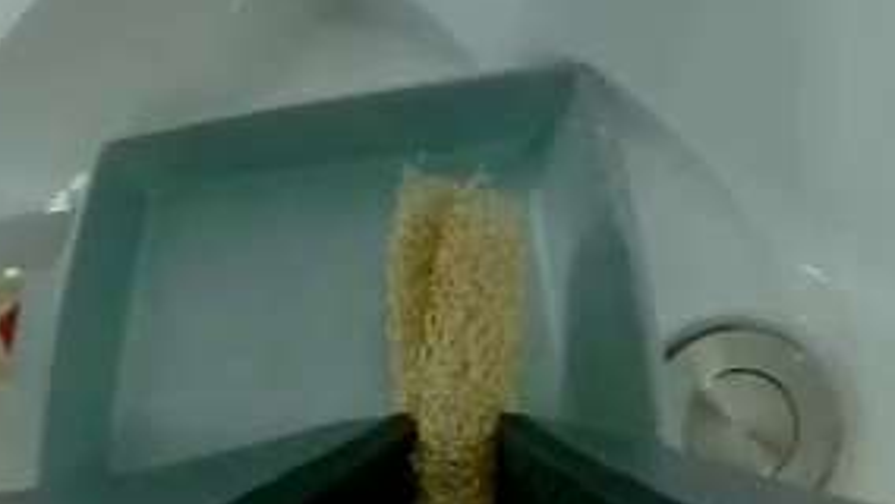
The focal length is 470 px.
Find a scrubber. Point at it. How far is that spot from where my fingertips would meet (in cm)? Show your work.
Where the fingertips would meet: at (426, 410), depth ≈ 10.7 cm
Scrubber: at (458, 300), depth ≈ 10.0 cm
Ahead = object depth - fingertip depth = 10.0 - 10.7 = -0.7 cm
Right of the fingertips ≈ 0.8 cm
Down from the fingertips ≈ -2.9 cm
Straight-line distance = √(ahead² + right² + down²) = √((-0.7)² + 0.8² + (-2.9)²) = 3.1 cm
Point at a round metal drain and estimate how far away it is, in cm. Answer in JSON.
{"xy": [745, 401], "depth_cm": 12.8}
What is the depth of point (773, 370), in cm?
12.7
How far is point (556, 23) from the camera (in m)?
0.15
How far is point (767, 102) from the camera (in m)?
0.11
